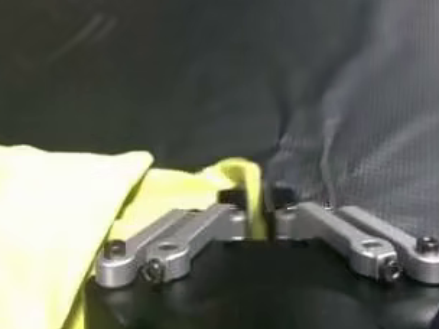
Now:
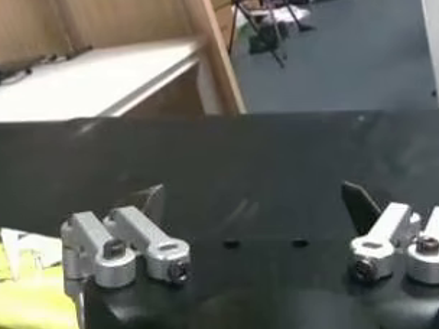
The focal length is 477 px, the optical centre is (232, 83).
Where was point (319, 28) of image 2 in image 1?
out of view
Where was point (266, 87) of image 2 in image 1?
out of view
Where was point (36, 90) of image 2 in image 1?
out of view
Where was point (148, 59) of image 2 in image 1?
out of view
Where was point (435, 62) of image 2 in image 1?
out of view
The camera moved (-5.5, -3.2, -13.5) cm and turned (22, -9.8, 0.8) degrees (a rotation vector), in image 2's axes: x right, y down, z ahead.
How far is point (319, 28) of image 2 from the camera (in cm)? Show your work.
Match in image 1: out of view, so can't triangulate
Estimated depth ≈ 427.0 cm
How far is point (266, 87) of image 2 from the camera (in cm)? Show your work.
Match in image 1: out of view, so can't triangulate
Estimated depth ≈ 331.9 cm
